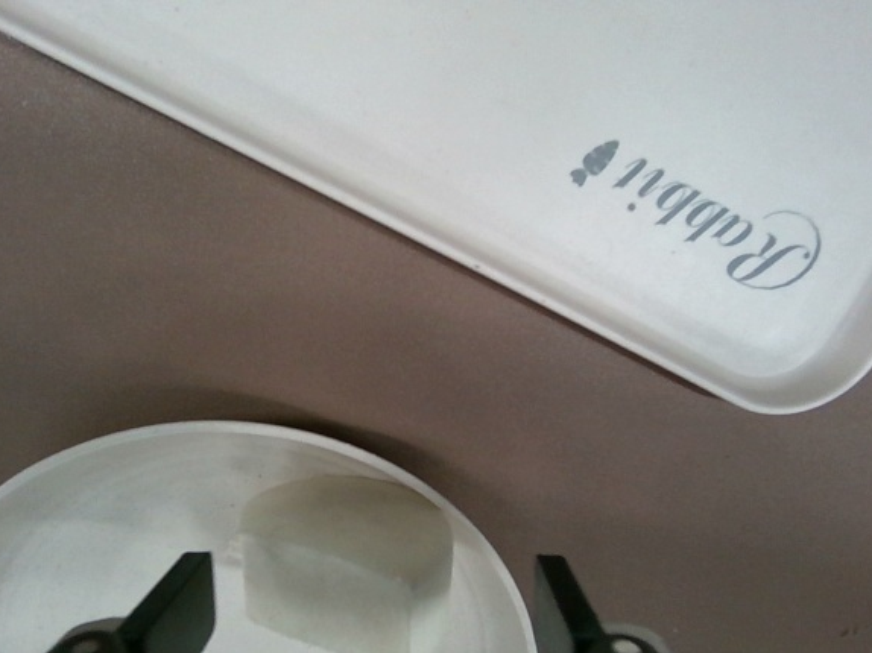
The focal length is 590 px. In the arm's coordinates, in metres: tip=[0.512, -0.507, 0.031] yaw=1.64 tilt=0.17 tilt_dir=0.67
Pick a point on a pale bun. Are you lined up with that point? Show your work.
Pale bun: pixel (350, 567)
Going straight down, the gripper lands at: (373, 593)
Offset right in the image: about -0.005 m
Offset up in the image: about 0.013 m
Image right, in the arm's axes = (cos(yaw), sin(yaw)) = (cos(1.64), sin(1.64)) = (-0.069, 0.998)
Image up, in the arm's axes = (-sin(yaw), cos(yaw)) = (-0.998, -0.069)
Move = offset right * image right + offset up * image up = -0.005 * (-0.069, 0.998) + 0.013 * (-0.998, -0.069) = (-0.013, -0.006) m
Target = tip + move = (0.512, -0.507) + (-0.013, -0.006) = (0.499, -0.513) m
Length of the move = sqrt((-0.013)^2 + (-0.006)^2) = 0.014 m
Lined up (within 0.02 m)? 0.014 < 0.02, so yes
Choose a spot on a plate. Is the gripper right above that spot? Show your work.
Plate: pixel (85, 576)
Going straight down, the gripper lands at: (373, 593)
Offset right in the image: about -0.090 m
Offset up in the image: about -0.005 m, after correcting for the viewing angle (in raw pixels, the point is above the landing spot)
Image right, in the arm's axes = (cos(yaw), sin(yaw)) = (cos(1.64), sin(1.64)) = (-0.069, 0.998)
Image up, in the arm's axes = (-sin(yaw), cos(yaw)) = (-0.998, -0.069)
Move = offset right * image right + offset up * image up = -0.090 * (-0.069, 0.998) + (-0.005) * (-0.998, -0.069) = (0.011, -0.089) m
Target = tip + move = (0.512, -0.507) + (0.011, -0.089) = (0.523, -0.596) m
Length of the move = sqrt(0.011^2 + (-0.089)^2) = 0.090 m
Lined up (within 0.02 m)? 0.090 >= 0.02, so no
